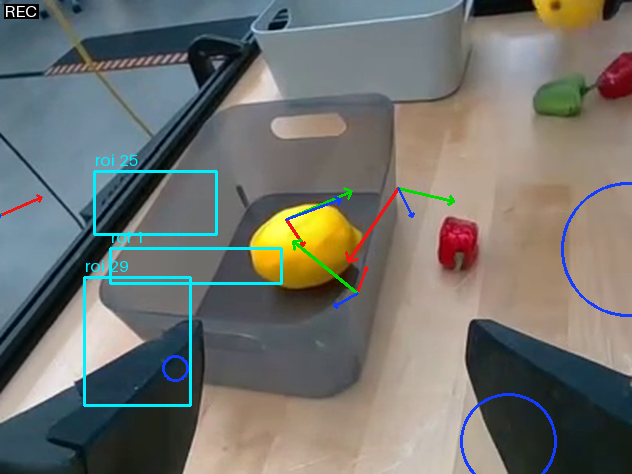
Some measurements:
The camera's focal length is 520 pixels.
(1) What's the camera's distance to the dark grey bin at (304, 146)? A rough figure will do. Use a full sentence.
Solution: The estimated depth of the dark grey bin at (304, 146) from the camera is 394 millimeters.
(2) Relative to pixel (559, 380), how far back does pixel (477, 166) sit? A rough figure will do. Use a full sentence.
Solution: Relative to pixel (559, 380), pixel (477, 166) is further back by 327 millimeters.
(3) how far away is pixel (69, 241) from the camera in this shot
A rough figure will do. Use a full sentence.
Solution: The estimated depth of pixel (69, 241) from the camera is 1880 millimeters.
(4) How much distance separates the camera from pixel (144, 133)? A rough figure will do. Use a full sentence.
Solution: Relative to the camera, pixel (144, 133) sits at a depth of 2392 millimeters.
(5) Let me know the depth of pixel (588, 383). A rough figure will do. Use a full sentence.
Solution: Pixel (588, 383) appears at a camera distance of 76 millimeters.
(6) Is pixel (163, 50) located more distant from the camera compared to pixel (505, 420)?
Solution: yes
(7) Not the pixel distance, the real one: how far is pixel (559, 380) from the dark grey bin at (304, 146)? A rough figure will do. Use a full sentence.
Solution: Between pixel (559, 380) and the dark grey bin at (304, 146), the distance is 333 millimeters.
